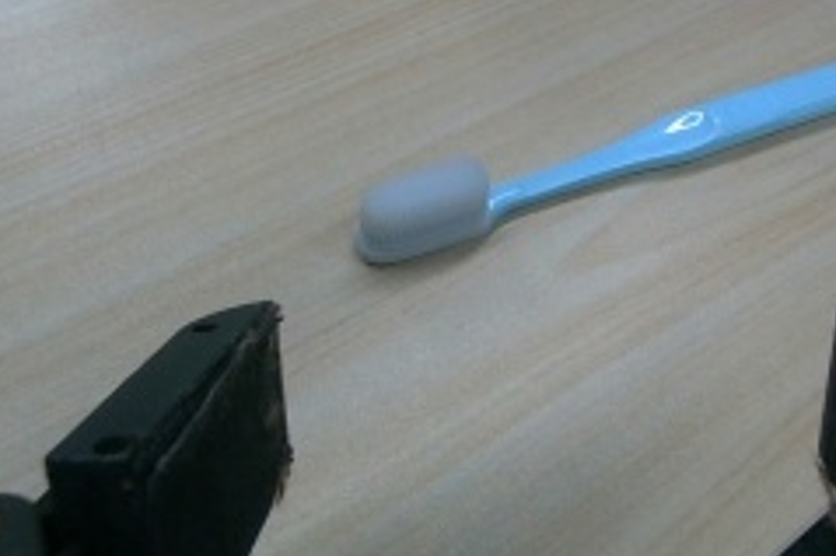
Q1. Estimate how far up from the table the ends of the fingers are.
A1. 3.1 centimeters

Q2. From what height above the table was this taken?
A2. 13.2 centimeters

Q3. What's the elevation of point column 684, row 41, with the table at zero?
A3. 0.0 centimeters

